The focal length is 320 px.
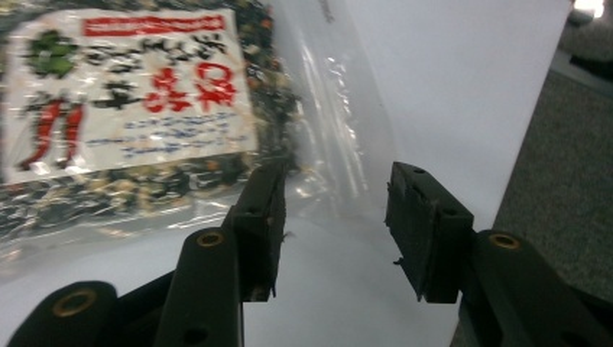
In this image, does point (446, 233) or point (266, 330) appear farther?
point (266, 330)

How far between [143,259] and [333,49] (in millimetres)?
175

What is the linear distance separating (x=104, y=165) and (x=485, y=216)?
0.20 m

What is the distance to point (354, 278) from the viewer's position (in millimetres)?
167

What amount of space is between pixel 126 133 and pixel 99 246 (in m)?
0.07

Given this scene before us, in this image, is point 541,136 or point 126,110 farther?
point 541,136

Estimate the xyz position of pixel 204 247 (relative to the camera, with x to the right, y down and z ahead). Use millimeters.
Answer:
(-22, 16, 68)

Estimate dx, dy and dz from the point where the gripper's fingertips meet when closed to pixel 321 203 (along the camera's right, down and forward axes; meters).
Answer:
(0.000, 0.011, 0.068)

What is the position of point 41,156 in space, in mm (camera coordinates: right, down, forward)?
(-129, -8, 152)

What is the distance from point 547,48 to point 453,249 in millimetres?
220

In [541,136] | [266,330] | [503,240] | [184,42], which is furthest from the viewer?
[541,136]

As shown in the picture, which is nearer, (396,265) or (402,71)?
(396,265)

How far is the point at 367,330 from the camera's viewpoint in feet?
0.52

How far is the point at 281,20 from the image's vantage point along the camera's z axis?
0.22 metres

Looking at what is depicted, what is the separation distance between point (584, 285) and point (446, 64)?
0.94m

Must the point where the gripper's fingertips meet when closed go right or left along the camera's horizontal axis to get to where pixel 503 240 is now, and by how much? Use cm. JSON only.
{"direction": "right", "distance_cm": 3.5}

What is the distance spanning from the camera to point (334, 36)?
0.22 meters

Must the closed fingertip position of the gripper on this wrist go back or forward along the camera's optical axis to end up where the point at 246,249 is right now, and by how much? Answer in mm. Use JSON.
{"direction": "back", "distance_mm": 36}

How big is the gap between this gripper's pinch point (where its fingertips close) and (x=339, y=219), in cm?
6.9

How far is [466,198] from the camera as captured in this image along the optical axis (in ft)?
0.59

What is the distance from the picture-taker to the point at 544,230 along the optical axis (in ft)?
2.76

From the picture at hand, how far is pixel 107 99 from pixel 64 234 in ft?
0.23

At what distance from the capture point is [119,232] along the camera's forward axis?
168 millimetres

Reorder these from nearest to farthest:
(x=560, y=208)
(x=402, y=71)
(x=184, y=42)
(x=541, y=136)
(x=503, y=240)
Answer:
1. (x=503, y=240)
2. (x=184, y=42)
3. (x=402, y=71)
4. (x=560, y=208)
5. (x=541, y=136)

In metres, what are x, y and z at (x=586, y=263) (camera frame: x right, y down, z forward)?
(0.736, 0.239, 0.819)

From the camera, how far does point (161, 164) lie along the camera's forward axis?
160mm

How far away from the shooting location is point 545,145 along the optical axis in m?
0.91
